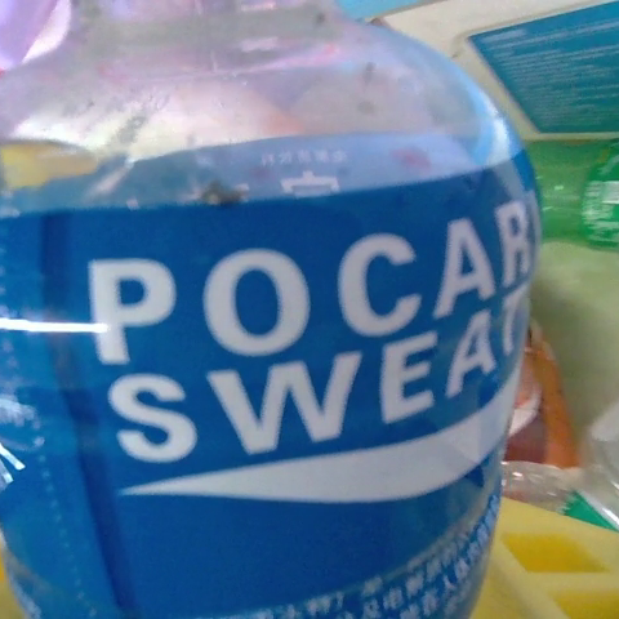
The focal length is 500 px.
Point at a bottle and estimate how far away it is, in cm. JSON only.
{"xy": [606, 190], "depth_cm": 25.2}
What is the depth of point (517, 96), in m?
0.323
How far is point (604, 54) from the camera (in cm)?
25.6
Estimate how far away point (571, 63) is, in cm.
27.2
